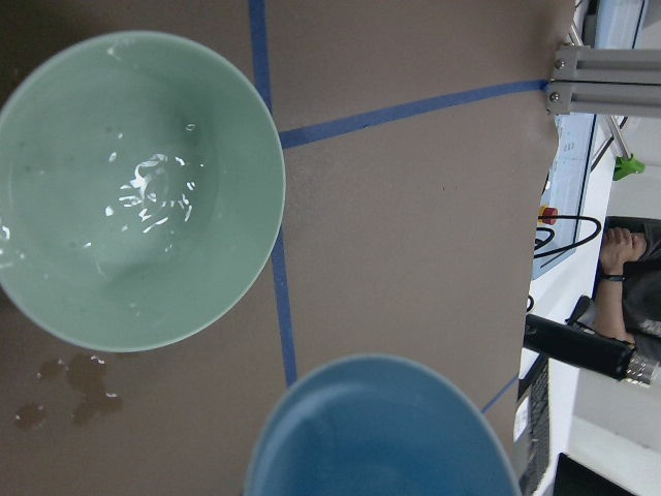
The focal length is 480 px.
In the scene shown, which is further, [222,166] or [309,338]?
[309,338]

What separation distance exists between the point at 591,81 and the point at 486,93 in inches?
5.39

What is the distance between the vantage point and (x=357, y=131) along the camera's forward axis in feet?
1.01

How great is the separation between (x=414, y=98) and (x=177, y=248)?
0.20 metres

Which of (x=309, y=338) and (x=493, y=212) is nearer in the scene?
(x=309, y=338)

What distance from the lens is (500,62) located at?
1.354ft

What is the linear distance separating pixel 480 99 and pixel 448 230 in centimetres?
11.6

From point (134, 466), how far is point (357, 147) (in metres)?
0.23

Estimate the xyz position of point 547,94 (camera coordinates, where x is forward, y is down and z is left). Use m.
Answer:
(0.489, -0.156, -0.223)

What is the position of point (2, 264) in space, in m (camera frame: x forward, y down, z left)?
(0.159, 0.006, 0.110)

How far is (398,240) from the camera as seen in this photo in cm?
37.5

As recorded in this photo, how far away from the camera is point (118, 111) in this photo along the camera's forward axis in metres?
0.19

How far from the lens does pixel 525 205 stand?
534mm

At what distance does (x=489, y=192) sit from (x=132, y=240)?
0.35 meters

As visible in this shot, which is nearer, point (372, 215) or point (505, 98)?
point (372, 215)

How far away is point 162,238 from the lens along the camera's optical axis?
8.85 inches

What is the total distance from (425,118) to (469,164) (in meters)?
0.09

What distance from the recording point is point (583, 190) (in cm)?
93.1

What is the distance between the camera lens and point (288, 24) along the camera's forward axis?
25.0cm

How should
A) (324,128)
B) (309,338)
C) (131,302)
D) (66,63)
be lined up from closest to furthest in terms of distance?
(66,63), (131,302), (324,128), (309,338)

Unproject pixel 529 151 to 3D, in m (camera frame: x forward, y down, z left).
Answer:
(0.502, -0.100, -0.209)

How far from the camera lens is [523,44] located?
43.2cm

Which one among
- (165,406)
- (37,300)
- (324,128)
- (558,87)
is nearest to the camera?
(37,300)
